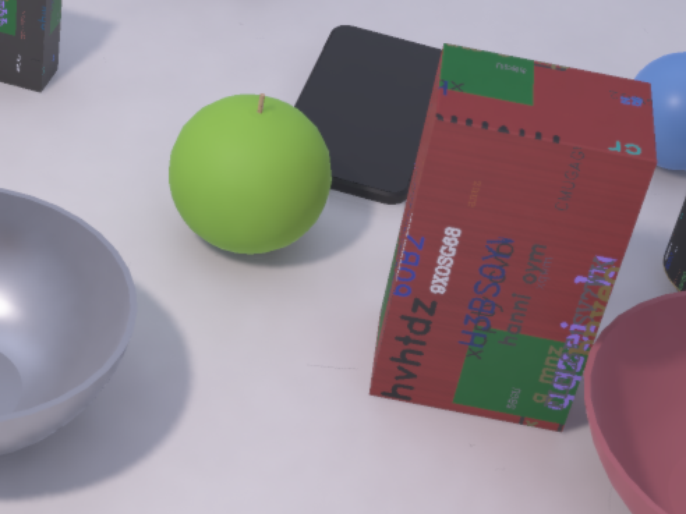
(1) Say the depth of the phone at [370, 109]. Give it in metres. Tell me briefly.
Solution: The phone at [370, 109] sits about 0.917 m away.
(2) How far into the scene is pixel [333, 178], counting from the camera? Give it in metres. Tell me briefly.
Solution: Its depth is about 0.861 m.
(3) What distance is pixel [31, 347] from the camera at? Give it in metres. Tell me briefly.
Solution: Somewhere near 0.725 m.
(4) Tell me the distance from the viewpoint to pixel [424, 275]. Give it in metres. Tell me briefly.
Solution: Roughly 0.699 m from the viewpoint.
(5) need distance pixel [381, 259] to the phone at [370, 109]
Give it in metres. Tell me briefly.
Solution: Roughly 0.125 m in a straight line.
(6) Pixel [216, 144] is it farther from camera than pixel [657, 226]? True or false?
Solution: false
